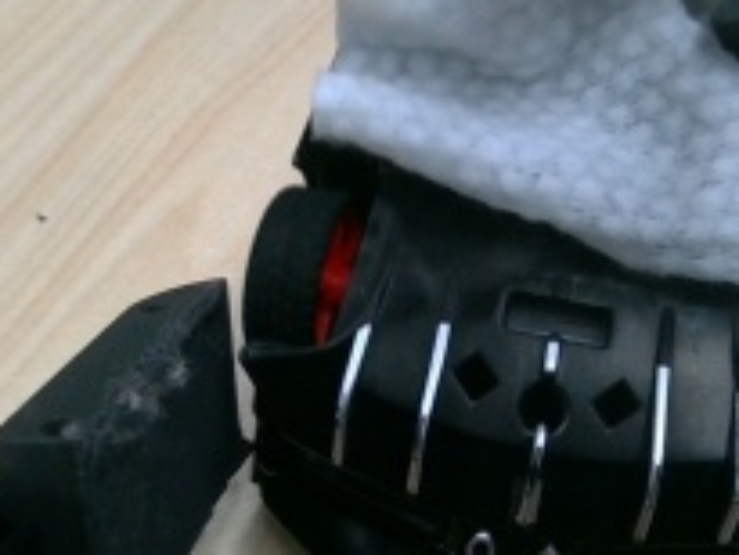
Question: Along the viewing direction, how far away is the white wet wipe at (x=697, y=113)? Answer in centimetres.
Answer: 7.4

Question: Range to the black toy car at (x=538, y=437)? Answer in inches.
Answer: 2.8

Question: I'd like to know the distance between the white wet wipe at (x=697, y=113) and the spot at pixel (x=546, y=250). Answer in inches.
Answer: 0.8

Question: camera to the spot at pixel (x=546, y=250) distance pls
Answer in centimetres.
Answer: 7.7

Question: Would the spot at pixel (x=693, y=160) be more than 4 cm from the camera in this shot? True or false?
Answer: True

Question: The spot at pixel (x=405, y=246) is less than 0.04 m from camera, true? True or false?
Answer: False

